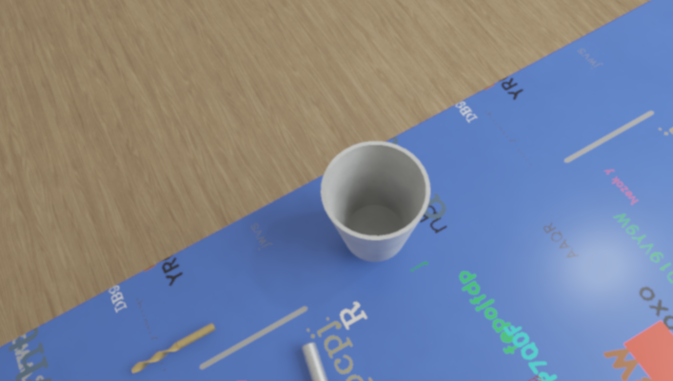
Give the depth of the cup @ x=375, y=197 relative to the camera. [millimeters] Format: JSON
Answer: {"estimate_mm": 465}
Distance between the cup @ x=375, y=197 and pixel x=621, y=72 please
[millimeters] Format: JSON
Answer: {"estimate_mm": 290}
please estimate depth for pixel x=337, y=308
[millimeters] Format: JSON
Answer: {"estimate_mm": 442}
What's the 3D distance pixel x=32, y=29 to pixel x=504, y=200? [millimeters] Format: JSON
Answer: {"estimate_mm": 1653}
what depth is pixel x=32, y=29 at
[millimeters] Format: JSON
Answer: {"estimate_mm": 1570}
